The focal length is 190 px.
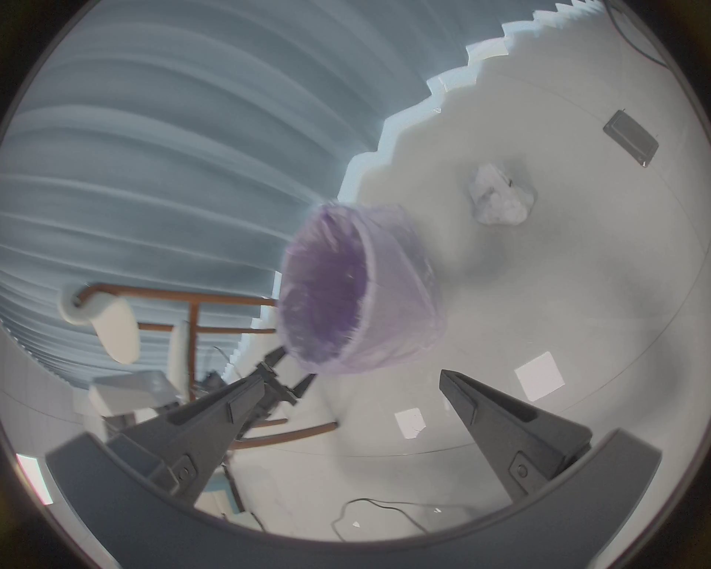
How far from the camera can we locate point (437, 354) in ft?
1.152

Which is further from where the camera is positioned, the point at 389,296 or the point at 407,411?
the point at 407,411

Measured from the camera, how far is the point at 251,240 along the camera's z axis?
2.126 feet

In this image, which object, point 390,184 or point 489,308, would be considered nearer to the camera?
point 489,308

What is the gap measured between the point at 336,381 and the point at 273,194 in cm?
63.0

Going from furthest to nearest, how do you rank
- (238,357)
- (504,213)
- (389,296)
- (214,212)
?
(238,357) → (214,212) → (504,213) → (389,296)

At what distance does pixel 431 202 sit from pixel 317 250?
0.953ft

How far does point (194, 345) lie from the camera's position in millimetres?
450

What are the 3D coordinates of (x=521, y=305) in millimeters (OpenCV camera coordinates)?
(273, 34, 253)

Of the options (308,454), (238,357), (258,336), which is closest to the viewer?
(308,454)

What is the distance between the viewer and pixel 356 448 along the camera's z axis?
1.506ft

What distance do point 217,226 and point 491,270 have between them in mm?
774

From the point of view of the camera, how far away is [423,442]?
1.080ft

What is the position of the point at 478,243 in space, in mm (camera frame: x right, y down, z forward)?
(239, -80, 329)

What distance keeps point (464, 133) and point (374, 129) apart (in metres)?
0.270

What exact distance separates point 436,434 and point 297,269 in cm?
42.7

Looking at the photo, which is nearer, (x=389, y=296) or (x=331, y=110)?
(x=389, y=296)

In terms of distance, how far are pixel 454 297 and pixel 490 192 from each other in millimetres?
205

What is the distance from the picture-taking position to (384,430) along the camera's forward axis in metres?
0.405

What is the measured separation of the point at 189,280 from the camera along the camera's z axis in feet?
2.066

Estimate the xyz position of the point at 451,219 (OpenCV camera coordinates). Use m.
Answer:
(0.207, -0.139, 0.373)

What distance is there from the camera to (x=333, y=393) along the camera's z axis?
55.8 cm

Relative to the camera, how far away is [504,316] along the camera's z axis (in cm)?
27.1
